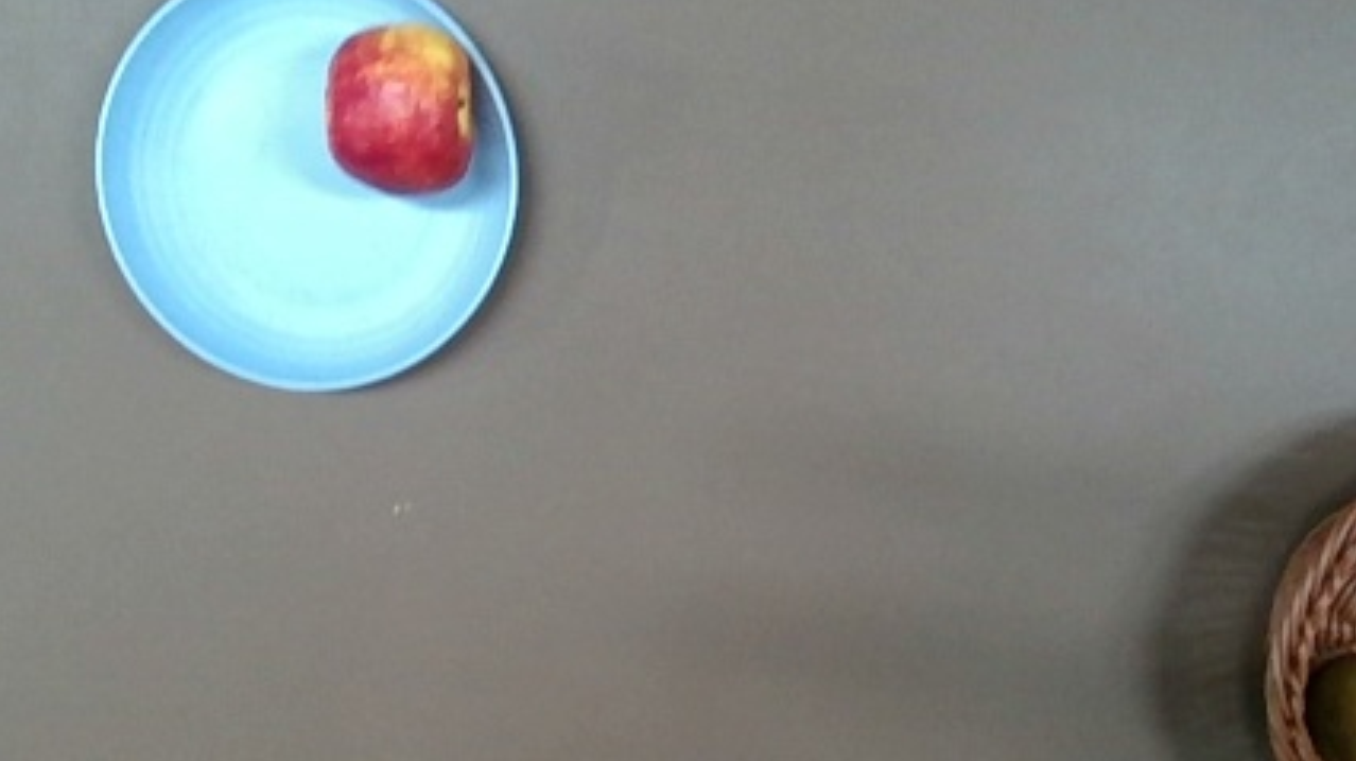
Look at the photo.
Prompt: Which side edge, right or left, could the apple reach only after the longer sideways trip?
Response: right

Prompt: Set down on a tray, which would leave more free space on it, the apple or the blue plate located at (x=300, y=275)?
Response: the apple

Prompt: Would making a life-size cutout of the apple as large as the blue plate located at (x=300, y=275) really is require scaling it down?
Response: no

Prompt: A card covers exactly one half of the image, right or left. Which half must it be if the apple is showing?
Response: right

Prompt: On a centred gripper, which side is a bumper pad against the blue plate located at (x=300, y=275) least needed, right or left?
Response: right

